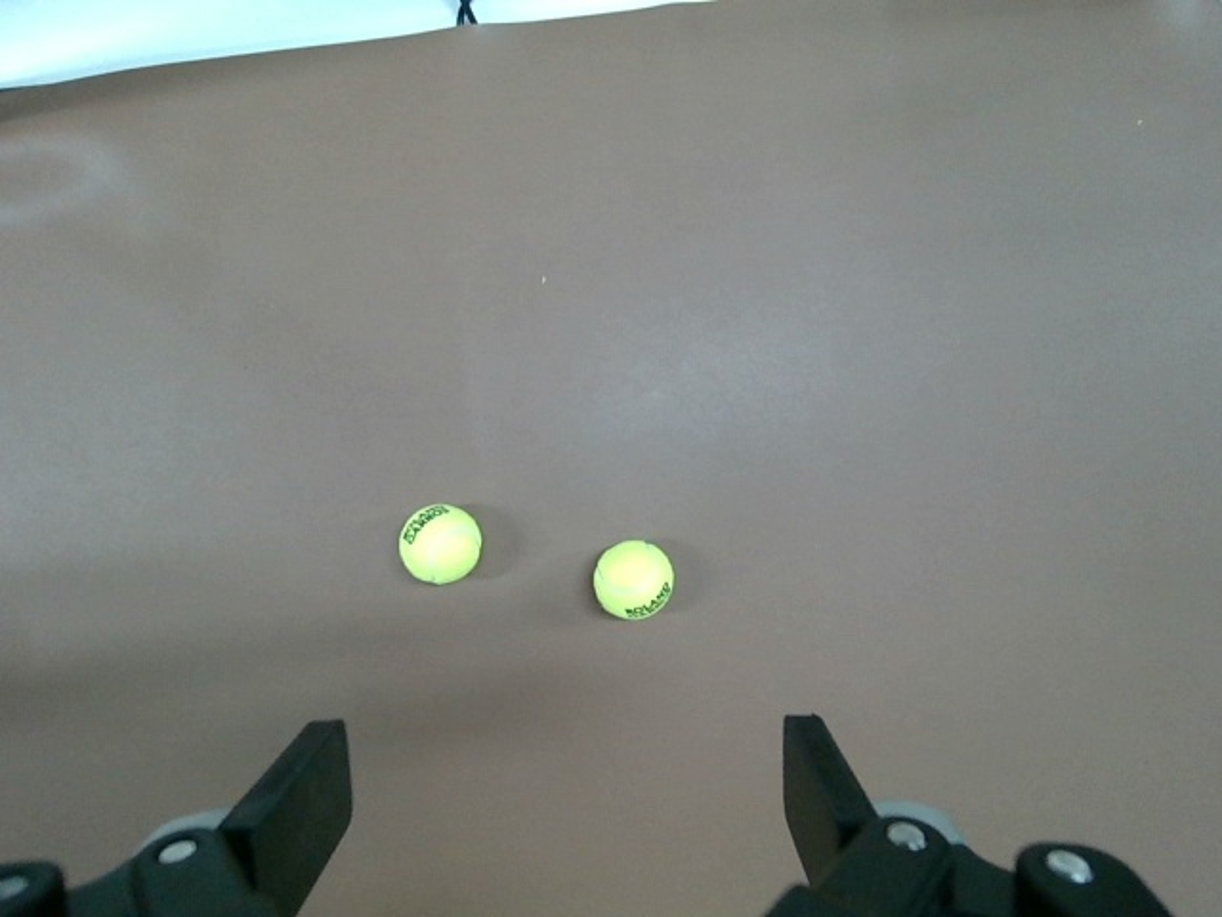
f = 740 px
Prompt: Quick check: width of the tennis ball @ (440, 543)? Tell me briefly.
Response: Roughly 6.6 cm.

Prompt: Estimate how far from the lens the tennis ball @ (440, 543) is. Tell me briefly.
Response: Depth: 60.6 cm.

